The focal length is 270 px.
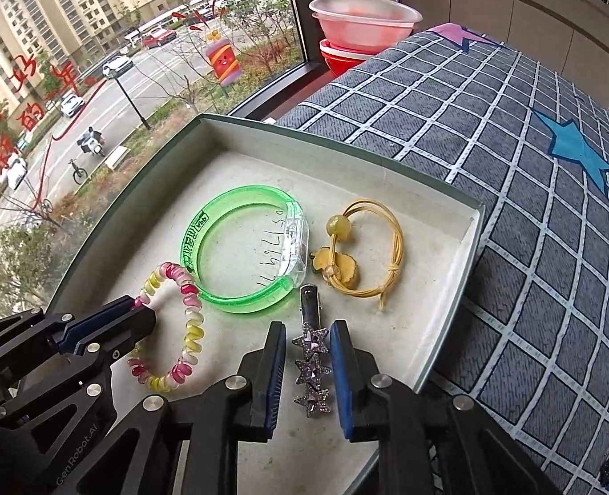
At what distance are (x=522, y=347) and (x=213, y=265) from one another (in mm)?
182

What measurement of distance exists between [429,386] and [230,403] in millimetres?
96

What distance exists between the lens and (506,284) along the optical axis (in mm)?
124

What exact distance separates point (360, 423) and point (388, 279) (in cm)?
8.0

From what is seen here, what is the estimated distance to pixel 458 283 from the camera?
0.102 metres

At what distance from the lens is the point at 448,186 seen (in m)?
0.121

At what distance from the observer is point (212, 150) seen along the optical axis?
0.673ft

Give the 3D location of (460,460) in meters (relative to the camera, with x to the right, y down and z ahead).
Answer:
(0.036, 0.049, 0.041)

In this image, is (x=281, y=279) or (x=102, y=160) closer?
(x=281, y=279)

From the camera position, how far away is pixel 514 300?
119 mm

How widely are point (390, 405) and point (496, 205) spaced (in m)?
0.152

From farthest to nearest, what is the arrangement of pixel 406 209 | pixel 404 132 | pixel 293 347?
pixel 404 132
pixel 406 209
pixel 293 347

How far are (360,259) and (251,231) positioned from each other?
2.59 inches

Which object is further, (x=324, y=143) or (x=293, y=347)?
(x=324, y=143)

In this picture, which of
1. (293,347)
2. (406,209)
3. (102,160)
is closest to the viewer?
(293,347)

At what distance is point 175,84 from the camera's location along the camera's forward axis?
0.654m

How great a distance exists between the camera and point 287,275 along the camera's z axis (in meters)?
0.130

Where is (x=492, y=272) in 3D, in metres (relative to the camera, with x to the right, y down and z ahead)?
(0.107, 0.013, 0.129)

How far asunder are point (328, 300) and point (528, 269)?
125 millimetres

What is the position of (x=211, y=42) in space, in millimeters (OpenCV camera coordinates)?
(-292, -650, 646)

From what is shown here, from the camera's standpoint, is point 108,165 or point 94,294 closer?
point 94,294

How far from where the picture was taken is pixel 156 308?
0.480ft

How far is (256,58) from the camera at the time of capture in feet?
2.696
